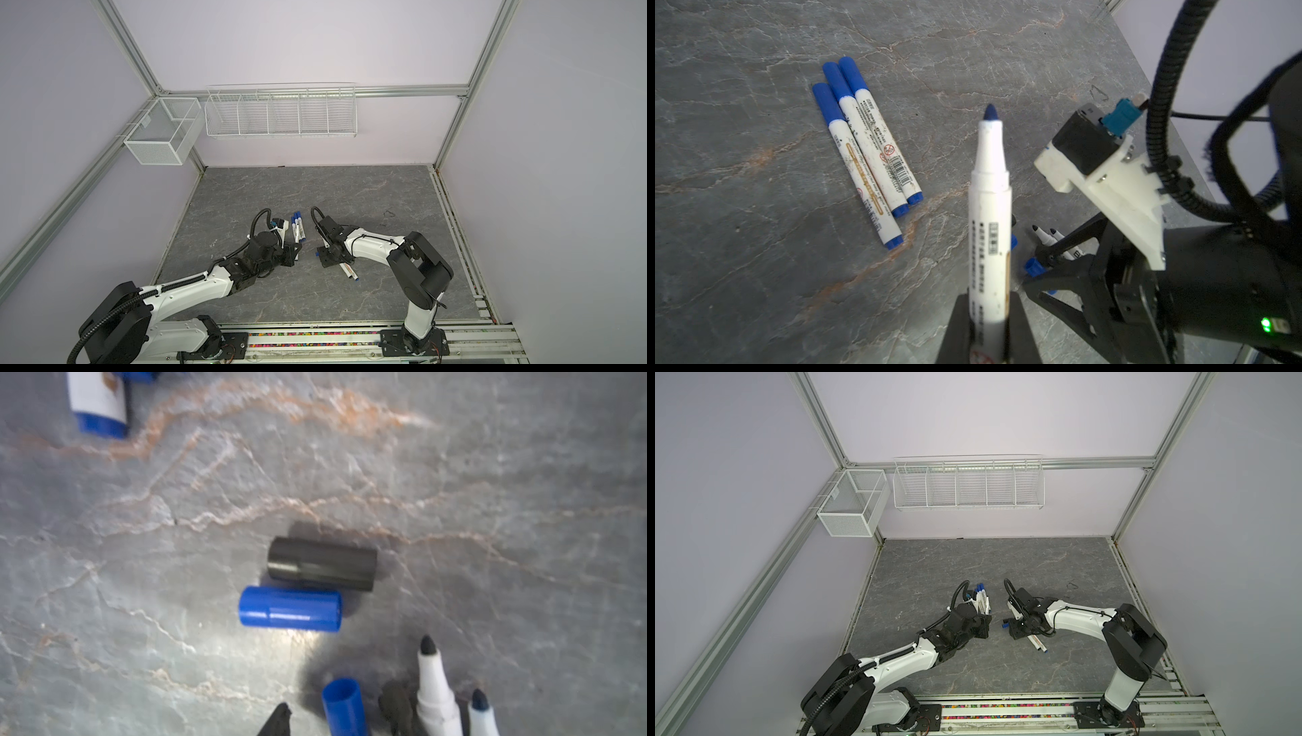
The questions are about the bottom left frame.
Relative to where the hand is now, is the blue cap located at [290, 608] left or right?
Left!
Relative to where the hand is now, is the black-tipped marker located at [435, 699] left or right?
Right!
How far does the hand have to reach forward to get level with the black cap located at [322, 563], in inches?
It's 0.4 inches.
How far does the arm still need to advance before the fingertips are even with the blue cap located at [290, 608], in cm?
0.8 centimetres more.
